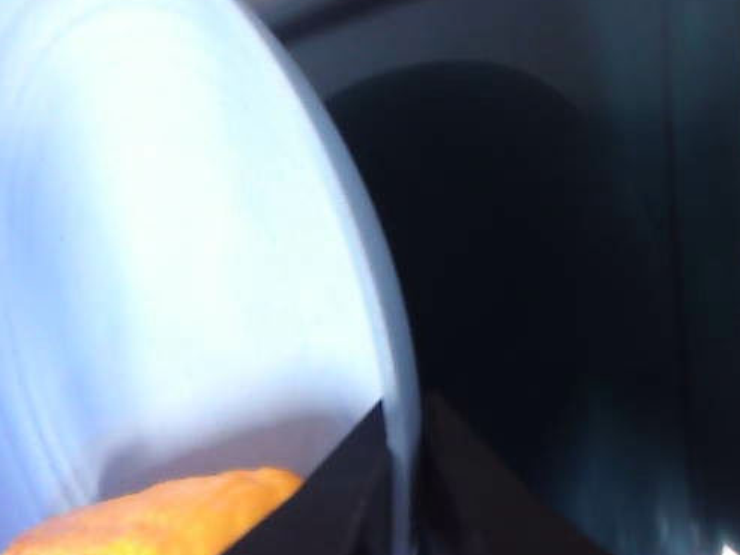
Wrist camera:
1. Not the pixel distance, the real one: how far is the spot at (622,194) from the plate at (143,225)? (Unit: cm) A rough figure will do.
12cm
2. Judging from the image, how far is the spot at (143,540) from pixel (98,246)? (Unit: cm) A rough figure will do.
10cm
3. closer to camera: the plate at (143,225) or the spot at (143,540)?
The spot at (143,540)
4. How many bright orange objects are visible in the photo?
There is one bright orange object visible.
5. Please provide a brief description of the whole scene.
A large white dish with a curved rim fills the left side of this close and somewhat blurred view, with part of a bright orange item with an uneven surface at the lower left. Dark, pointed shapes, probably gripper fingers, meet the rim near the bottom. The right side of the view is very dark, with a rounded black area beside the dish.
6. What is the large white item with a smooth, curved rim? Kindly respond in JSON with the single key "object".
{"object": "dish"}
